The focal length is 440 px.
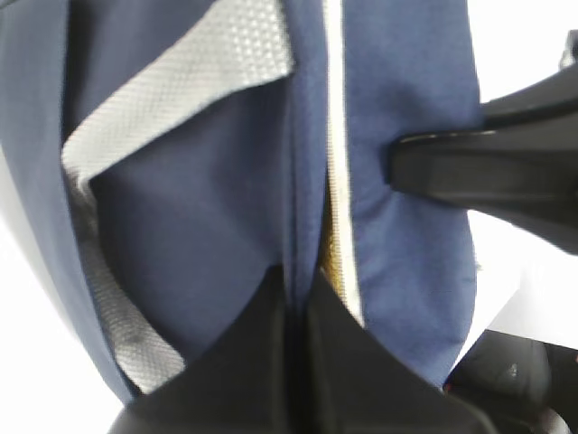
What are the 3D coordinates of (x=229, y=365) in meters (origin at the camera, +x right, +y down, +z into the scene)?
(-0.009, 0.026, 0.071)

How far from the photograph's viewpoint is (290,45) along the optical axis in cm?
9.2

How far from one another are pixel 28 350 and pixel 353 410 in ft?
0.903

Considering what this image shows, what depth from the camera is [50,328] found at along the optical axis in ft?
0.906

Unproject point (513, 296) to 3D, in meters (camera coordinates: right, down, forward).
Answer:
(0.321, 0.134, 0.641)

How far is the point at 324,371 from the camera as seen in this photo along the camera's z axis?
0.071 m

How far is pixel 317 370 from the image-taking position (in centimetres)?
7.3

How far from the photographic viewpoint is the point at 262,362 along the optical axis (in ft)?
0.238

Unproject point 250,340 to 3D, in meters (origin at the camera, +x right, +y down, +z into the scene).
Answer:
(-0.007, 0.025, 0.080)

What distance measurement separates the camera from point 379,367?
0.237ft

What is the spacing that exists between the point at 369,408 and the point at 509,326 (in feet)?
2.209

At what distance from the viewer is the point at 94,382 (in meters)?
0.292

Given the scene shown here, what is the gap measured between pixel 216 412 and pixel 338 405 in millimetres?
16

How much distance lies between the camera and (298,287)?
0.341 ft

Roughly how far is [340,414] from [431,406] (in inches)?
0.50

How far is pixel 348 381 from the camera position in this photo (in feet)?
0.219

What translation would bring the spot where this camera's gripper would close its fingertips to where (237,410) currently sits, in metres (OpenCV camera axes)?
(-0.009, -0.005, -0.064)

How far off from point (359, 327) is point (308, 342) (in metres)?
0.011

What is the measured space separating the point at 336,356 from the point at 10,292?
255 millimetres
